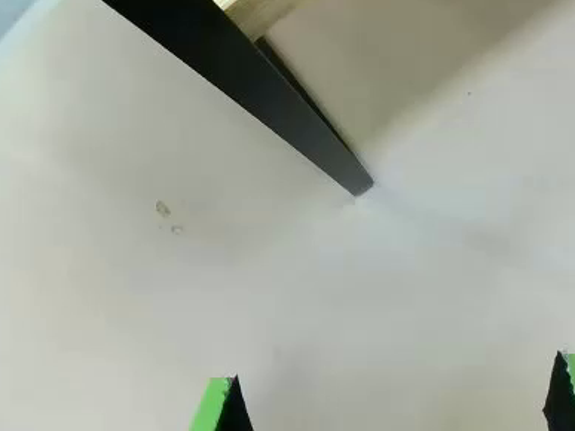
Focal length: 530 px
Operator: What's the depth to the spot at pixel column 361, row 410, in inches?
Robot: Roughly 9.0in from the viewpoint.
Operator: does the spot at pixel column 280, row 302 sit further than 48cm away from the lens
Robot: No
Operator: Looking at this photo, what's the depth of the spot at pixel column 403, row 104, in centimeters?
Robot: It's about 24.3cm away.
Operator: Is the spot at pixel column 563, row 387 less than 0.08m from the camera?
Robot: No
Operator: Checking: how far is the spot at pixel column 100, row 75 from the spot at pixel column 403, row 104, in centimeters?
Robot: I get 17.0cm.
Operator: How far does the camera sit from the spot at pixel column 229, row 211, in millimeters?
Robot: 258mm from the camera.
